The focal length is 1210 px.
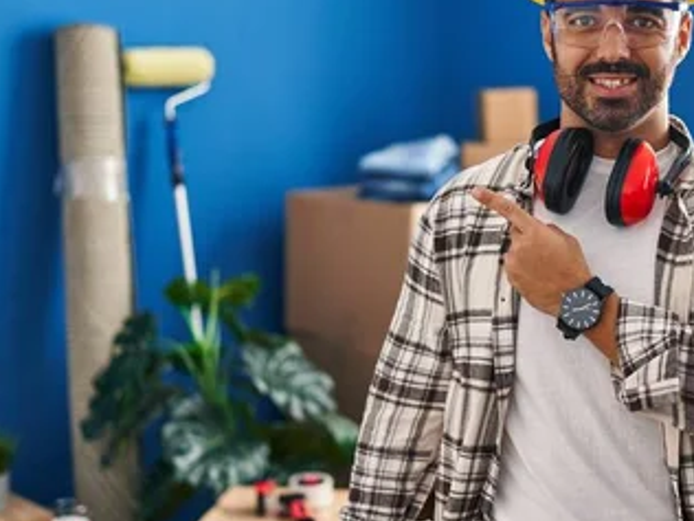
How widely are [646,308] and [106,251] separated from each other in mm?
1989

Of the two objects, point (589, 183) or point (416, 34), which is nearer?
point (589, 183)

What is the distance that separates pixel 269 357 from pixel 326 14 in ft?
3.87

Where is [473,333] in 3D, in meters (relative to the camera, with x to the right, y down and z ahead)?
(0.16, 0.09, 1.50)

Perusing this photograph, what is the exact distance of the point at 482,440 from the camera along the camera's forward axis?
147 centimetres

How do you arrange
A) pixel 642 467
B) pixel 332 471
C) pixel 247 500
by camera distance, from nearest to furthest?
pixel 642 467 → pixel 247 500 → pixel 332 471

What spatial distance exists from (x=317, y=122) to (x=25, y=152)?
94 cm

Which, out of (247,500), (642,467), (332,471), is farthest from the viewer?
(332,471)

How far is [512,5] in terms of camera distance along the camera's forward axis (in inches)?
149

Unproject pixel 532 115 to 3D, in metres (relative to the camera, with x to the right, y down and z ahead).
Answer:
(0.53, -0.41, 3.43)

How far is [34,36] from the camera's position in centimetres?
310

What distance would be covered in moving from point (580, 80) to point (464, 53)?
8.41 feet

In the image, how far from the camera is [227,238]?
3563 millimetres

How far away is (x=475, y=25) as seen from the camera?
3.92 m

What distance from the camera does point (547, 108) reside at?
370 centimetres

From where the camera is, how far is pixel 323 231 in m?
3.48

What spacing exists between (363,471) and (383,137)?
2421 mm

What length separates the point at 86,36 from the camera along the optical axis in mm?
3036

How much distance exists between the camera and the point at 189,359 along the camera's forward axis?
3.07m

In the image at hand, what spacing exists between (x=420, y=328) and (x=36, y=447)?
1905mm

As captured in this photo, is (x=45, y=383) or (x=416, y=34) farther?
(x=416, y=34)

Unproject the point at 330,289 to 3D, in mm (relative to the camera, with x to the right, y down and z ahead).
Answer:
(-46, 81, 3481)

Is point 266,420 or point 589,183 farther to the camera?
point 266,420
